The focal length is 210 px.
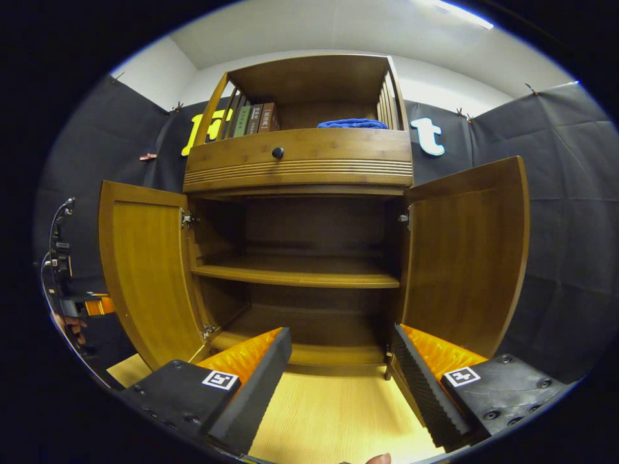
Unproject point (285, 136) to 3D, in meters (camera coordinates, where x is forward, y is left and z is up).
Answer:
(0.421, 0.060, 0.242)

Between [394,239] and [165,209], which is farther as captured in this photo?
[394,239]

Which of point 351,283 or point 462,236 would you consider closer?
point 462,236

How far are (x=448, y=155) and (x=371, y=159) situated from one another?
2.990 ft

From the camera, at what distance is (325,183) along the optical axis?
0.414 meters

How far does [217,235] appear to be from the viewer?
2.080ft

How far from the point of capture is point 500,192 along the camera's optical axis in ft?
0.458

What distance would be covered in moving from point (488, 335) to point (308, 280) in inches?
15.20

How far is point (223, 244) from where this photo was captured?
672mm

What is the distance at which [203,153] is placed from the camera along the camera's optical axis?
0.451 meters

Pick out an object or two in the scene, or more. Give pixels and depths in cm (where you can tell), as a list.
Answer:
- bare shelf [298,273]: 52.6 cm
- blue cloth [353,123]: 47.9 cm
- light wooden floor [337,413]
- wooden shoe cabinet [298,161]: 41.5 cm

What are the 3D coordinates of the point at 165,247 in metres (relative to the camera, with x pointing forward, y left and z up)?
(0.401, 0.343, -0.037)

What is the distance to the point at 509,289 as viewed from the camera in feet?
0.394

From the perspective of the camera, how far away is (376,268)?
1.836ft

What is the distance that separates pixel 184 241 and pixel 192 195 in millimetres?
136

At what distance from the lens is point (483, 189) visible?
16.9 cm

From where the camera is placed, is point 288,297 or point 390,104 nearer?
point 390,104

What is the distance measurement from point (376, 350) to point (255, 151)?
730mm
